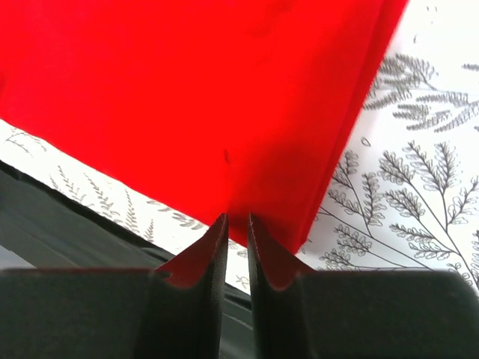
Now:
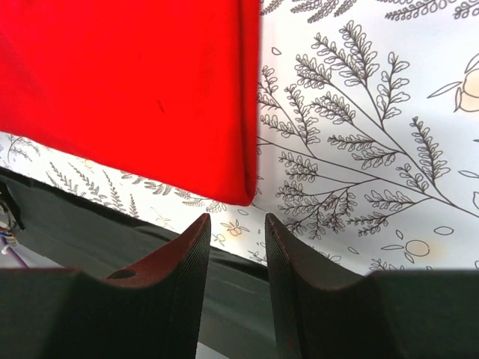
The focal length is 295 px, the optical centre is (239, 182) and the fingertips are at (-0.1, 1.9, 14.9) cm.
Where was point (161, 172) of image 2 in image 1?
[207, 215]
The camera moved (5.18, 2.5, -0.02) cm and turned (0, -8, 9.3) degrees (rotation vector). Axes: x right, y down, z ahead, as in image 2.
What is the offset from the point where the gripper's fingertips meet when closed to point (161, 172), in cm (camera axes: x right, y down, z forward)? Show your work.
In image 1: (207, 215)
Lens distortion: small
Corrected for the turn = (207, 215) rotated by (0, 8, -9.3) degrees = (254, 216)
Shift in x = 254 - 161 = 93 px
Pixels from centre = 254 - 239 = 15 px
Depth = (focal length * move right - pixels from centre * move ahead) / shift = (295 * 5.18 - 15 * (-0.02)) / 93 = (1528.1 - (-0.3)) / 93 = 1528.4 / 93 = 16.4 cm
Right of the camera = (x - centre x) * depth / focal length = (161 - 239) * 16.4 / 295 = -4.3 cm
Down from the camera = (y - centre y) * depth / focal length = (172 - 182) * 16.4 / 295 = -0.6 cm
From the fingertips = (right, down, depth) - fingertips = (-4.3, -0.6, 16.4) - (-0.1, 1.9, 14.9) = (-4.2, -2.5, 1.5) cm
Would closing now pinch that exact spot? no
